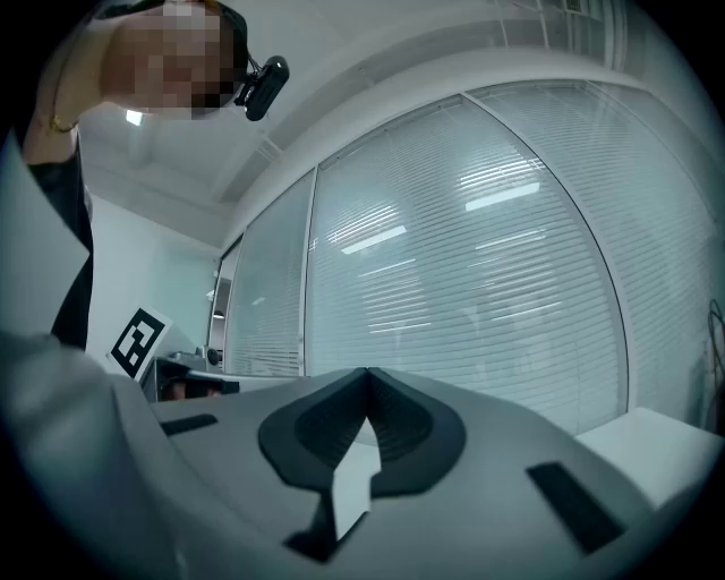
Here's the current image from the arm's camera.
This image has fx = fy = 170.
(1) How far off is the spot at pixel x=410, y=232 from whoever took this picture in centimeters? Leave out the unit.
Solution: 56.5
(2) Tell me how far it is between the spot at pixel x=410, y=232 and the spot at pixel x=359, y=306. I need it in centimeters. Leave out the unit.
Solution: 31.1
(3) I want to know how far the spot at pixel x=306, y=369 is from the camera. I need it in centimeters. Leave out the unit.
Solution: 62.6
(4) what depth is the spot at pixel x=488, y=201 at
I need it in centimeters. Leave out the unit.
Solution: 44.5
(5) Say the depth of the spot at pixel x=331, y=358. I need it in centimeters. Leave out the unit.
Solution: 59.4
(6) How do the spot at pixel x=359, y=306 and the spot at pixel x=462, y=256 compare, which is closer to the camera?
Solution: spot at pixel x=462, y=256
